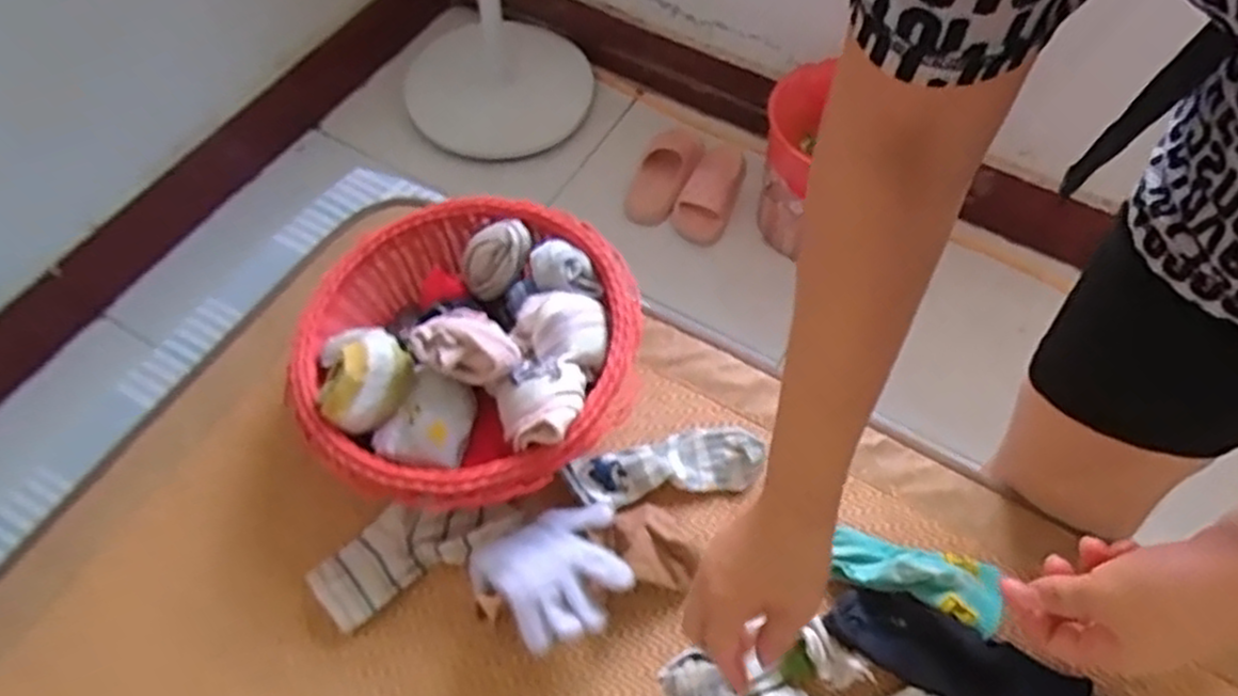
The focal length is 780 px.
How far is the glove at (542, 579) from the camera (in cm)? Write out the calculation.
Edge pixels: (468, 572), (614, 515)
Physical span ≈ 11.7 cm
Apparent span = √((614 − 468)² + (572 − 515)²) = 157 px
Depth = focal length × physical span / apparent span = 780 × 11.7 / 157 = 58.1 cm
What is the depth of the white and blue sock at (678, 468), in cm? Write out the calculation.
Edge pixels: (564, 481), (766, 453)
Physical span ≈ 17.3 cm
Apparent span = √((766 − 564)² + (481 − 453)²) = 204 px
Depth = focal length × physical span / apparent span = 780 × 17.3 / 204 = 66.1 cm
